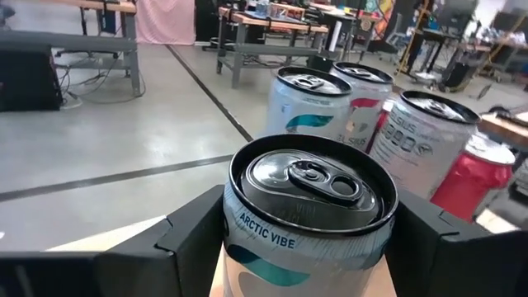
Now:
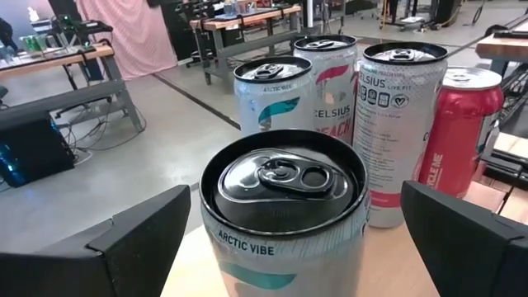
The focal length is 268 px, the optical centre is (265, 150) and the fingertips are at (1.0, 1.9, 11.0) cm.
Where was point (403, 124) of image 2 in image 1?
[418, 173]
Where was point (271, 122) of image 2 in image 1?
[297, 131]
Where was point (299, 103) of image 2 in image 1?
[330, 122]
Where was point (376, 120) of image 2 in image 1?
[392, 161]
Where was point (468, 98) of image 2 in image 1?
[479, 167]
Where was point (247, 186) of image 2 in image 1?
[276, 179]
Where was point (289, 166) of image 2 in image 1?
[320, 171]
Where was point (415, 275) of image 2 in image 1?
out of view
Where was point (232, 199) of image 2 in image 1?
[258, 187]
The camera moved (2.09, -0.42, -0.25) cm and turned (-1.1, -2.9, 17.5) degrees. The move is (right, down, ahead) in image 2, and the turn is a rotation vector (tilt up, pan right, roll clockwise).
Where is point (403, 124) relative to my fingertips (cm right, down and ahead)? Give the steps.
Same point in image 1: (418, 173)
Lens distortion: small
Without the rotation = (418, 173) rotated by (1.1, 2.9, -17.5) degrees = (435, 118)
Shift in x = 435 - 403 = 32 px
Pixels from centre = 435 - 265 = 170 px
Depth = (focal length * move right - pixels from centre * move ahead) / shift = (268 * 2.09 - 170 * (-0.25)) / 32 = (560.12 - (-42.5)) / 32 = 602.62 / 32 = 18.8 cm
Right of the camera = (x - centre x) * depth / focal length = (403 - 265) * 18.8 / 268 = 9.7 cm
Down from the camera = (y - centre y) * depth / focal length = (124 - 150) * 18.8 / 268 = -1.8 cm
Offset = (right, down, depth) - fingertips = (9.7, -1.8, 18.8) - (1.0, 1.9, 11.0) = (8.7, -3.7, 7.8) cm
If I closed now, would that point be between the fingertips? no
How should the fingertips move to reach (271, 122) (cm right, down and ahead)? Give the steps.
Same point in image 1: (297, 131)
Lens distortion: small
Without the rotation = (297, 131) rotated by (1.1, 2.9, -17.5) degrees = (303, 115)
Shift in x = 303 - 271 = 32 px
Pixels from centre = 303 - 265 = 38 px
Depth = (focal length * move right - pixels from centre * move ahead) / shift = (268 * 2.09 - 38 * (-0.25)) / 32 = (560.12 - (-9.5)) / 32 = 569.62 / 32 = 17.8 cm
Right of the camera = (x - centre x) * depth / focal length = (271 - 265) * 17.8 / 268 = 0.4 cm
Down from the camera = (y - centre y) * depth / focal length = (122 - 150) * 17.8 / 268 = -1.9 cm
Offset = (right, down, depth) - fingertips = (0.4, -1.9, 17.8) - (1.0, 1.9, 11.0) = (-0.6, -3.8, 6.8) cm
If I closed now, would that point be between the fingertips? no
